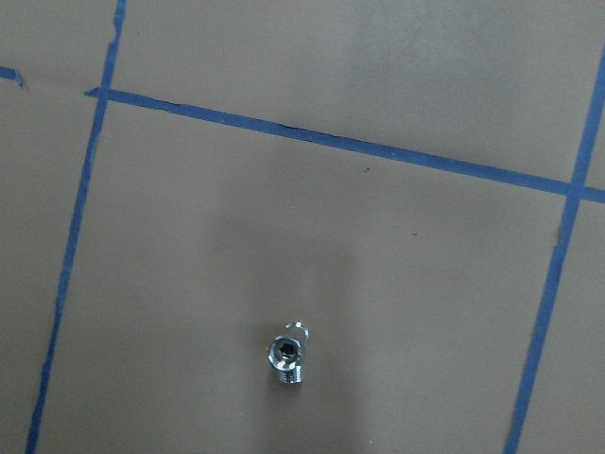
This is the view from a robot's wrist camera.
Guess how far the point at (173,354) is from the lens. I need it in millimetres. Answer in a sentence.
The estimated depth of the point at (173,354) from the camera is 383 mm.

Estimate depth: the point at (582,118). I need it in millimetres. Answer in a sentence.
The distance between the lens and the point at (582,118) is 335 mm.

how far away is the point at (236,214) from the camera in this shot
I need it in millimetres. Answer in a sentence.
The point at (236,214) has a depth from the camera of 374 mm.

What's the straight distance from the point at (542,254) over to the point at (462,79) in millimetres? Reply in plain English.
Straight-line distance, the point at (542,254) to the point at (462,79): 151 mm.

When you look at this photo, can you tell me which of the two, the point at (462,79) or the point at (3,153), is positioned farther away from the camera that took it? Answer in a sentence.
Checking the point at (462,79) against the point at (3,153), the farther from the camera turns out to be the point at (3,153).

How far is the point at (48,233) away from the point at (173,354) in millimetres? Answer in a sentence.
Between the point at (48,233) and the point at (173,354), the distance is 160 mm.

